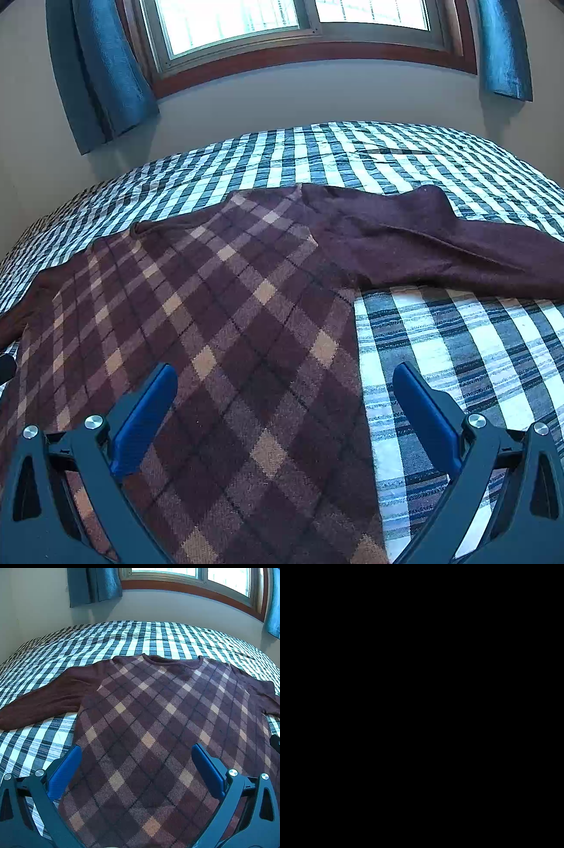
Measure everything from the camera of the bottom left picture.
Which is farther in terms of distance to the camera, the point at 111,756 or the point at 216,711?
the point at 216,711

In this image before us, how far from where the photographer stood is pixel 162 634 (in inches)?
18.28

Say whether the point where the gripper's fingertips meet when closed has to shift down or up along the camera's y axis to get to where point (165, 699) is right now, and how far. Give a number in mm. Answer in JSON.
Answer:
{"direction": "up", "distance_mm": 50}

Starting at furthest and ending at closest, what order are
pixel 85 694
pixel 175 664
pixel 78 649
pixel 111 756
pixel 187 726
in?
pixel 78 649
pixel 175 664
pixel 85 694
pixel 187 726
pixel 111 756

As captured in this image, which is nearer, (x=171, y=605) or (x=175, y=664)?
(x=175, y=664)

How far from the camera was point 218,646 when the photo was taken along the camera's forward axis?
429 mm

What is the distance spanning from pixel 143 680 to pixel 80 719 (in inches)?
5.82

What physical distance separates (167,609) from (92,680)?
2.399ft

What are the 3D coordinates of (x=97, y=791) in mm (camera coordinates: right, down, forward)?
(-51, 102, 131)

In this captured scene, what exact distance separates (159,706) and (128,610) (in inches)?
29.75

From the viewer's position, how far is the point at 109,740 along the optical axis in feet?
0.593

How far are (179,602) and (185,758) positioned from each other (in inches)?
34.40

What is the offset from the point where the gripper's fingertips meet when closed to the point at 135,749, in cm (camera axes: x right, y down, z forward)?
(-0.2, 2.2, 4.2)

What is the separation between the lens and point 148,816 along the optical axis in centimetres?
11.2

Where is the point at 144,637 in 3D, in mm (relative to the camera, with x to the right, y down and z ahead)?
(17, -266, 451)

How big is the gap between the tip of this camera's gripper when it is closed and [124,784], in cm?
6.2

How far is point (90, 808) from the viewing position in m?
0.115

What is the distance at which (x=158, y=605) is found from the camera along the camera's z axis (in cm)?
63.4

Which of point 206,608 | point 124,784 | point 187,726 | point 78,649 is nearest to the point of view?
point 124,784

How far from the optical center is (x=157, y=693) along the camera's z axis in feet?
0.815

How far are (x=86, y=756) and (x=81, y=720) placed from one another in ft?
0.206

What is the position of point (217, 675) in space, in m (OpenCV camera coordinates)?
(0.203, -0.085, 0.294)

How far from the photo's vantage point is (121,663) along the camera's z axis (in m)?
0.316

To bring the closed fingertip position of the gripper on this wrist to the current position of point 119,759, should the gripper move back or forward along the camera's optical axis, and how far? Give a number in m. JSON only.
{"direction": "forward", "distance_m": 0.032}

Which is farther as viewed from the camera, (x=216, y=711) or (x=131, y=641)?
(x=131, y=641)

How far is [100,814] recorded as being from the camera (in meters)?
0.112

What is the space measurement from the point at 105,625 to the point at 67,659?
0.317m
